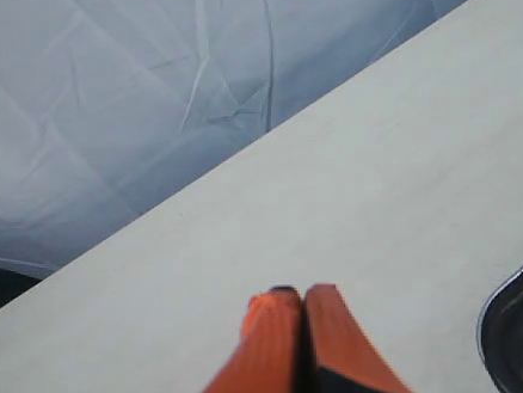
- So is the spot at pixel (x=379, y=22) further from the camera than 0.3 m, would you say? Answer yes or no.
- yes
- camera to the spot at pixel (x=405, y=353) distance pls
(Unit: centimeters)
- 38.5 cm
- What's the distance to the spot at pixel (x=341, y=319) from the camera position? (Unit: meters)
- 0.100 m
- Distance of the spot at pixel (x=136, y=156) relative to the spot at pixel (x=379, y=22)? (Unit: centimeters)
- 30.0 cm
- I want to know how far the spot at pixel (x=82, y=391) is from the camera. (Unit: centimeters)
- 47.9 cm
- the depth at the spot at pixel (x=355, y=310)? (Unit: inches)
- 16.6 in
